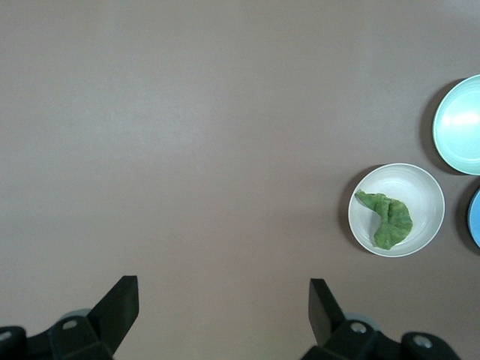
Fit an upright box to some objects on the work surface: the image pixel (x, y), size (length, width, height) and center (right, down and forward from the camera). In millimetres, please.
1. white bowl: [409, 184], [193, 192, 23], [325, 64, 606] mm

